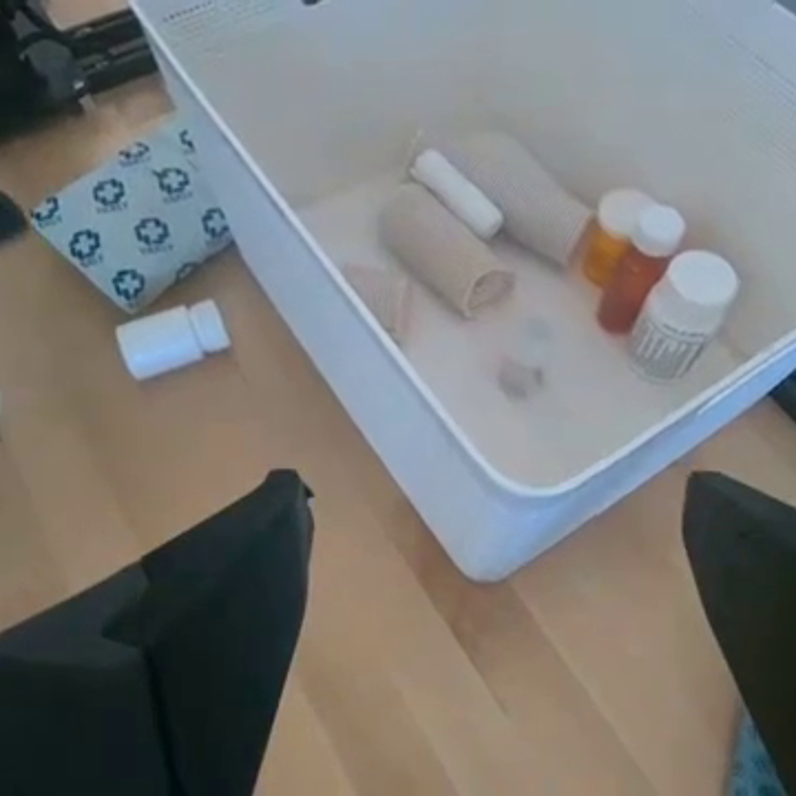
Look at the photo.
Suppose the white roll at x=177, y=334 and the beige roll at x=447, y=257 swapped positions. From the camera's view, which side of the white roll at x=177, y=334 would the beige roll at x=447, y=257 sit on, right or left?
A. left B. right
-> A
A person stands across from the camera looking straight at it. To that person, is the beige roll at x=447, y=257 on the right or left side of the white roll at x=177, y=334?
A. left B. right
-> A
